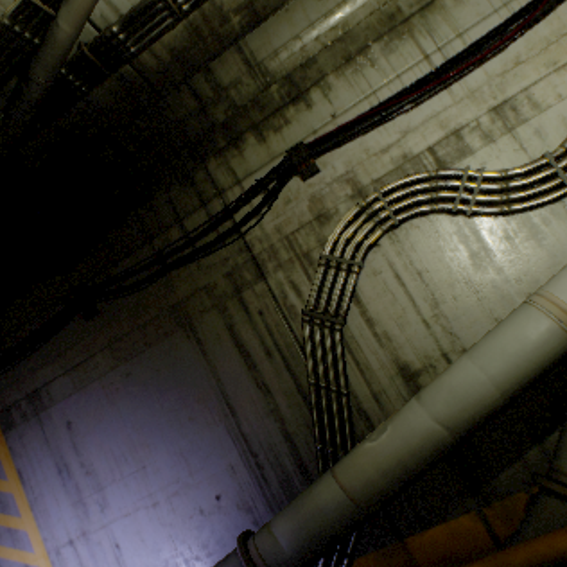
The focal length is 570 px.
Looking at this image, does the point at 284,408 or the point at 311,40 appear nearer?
the point at 284,408

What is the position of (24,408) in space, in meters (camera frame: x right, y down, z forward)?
(-3.29, 1.58, 6.73)

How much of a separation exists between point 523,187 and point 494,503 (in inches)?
114

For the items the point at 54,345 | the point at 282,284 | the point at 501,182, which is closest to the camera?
the point at 501,182

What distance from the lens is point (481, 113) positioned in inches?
238

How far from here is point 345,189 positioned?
6242 mm

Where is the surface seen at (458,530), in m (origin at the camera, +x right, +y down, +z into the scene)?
(1.58, 2.31, 5.43)

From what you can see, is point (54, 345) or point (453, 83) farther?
point (54, 345)

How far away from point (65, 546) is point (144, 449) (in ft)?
5.26

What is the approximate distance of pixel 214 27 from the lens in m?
5.99

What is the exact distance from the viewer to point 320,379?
5875mm

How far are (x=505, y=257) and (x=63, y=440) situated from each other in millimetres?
5191

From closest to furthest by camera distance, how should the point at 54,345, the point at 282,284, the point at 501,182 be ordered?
the point at 501,182 < the point at 282,284 < the point at 54,345

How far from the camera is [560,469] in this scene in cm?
477

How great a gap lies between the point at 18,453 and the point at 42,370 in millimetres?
1095

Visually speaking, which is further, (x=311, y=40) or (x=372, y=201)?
(x=311, y=40)

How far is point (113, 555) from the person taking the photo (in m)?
6.13

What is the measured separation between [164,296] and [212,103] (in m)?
2.26

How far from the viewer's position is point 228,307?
6322mm

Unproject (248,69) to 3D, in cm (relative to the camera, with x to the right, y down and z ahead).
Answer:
(-44, -232, 661)

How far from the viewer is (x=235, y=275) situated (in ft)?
20.9

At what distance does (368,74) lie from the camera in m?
6.40

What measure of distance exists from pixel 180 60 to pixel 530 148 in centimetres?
349
